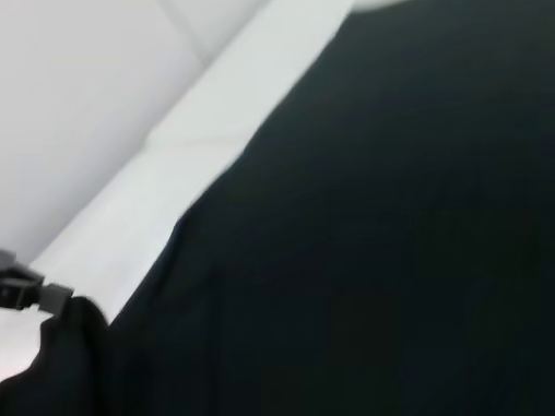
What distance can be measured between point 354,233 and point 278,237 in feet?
0.24

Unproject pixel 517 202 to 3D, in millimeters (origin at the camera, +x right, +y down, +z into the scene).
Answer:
(144, -3, 402)

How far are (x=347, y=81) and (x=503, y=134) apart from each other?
234mm

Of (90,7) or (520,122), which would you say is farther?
(90,7)

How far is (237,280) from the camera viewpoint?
1.685 feet

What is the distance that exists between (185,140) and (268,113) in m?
0.14

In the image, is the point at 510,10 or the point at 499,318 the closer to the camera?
the point at 499,318

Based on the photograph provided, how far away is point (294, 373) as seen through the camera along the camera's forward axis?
0.41 metres

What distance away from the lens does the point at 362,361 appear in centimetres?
38.5

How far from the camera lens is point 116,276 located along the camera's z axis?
64.9 cm

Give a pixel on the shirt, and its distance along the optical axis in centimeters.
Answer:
[403, 236], 44.0 centimeters

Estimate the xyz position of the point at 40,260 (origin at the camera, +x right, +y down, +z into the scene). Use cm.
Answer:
(-28.6, 6.3, 80.2)

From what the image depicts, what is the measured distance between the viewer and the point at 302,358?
414 millimetres

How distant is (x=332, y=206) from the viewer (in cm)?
51.2

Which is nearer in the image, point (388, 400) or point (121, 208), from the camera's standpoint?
point (388, 400)

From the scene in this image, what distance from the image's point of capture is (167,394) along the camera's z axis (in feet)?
1.52

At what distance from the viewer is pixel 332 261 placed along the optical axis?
0.46 meters

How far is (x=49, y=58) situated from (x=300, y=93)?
1.196ft
